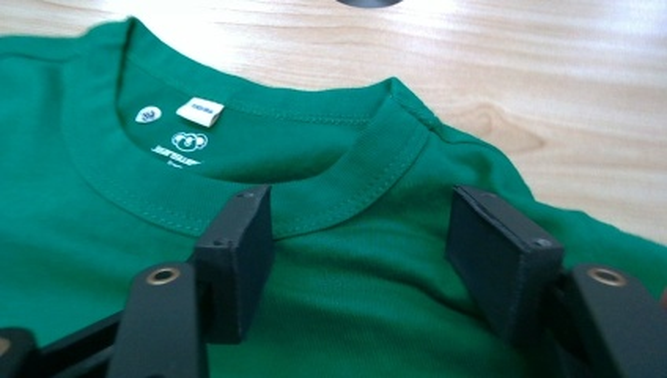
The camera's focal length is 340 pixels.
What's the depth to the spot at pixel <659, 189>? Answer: 12.1 centimetres
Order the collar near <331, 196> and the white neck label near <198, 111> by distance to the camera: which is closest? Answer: the collar
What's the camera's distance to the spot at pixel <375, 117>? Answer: 12.1 centimetres
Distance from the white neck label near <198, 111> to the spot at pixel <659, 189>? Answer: 17.1 centimetres
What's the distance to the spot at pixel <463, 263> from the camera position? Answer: 8.5 centimetres
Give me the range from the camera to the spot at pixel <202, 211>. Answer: 10.1 centimetres
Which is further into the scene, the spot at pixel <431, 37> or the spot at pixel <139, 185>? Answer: the spot at pixel <431, 37>
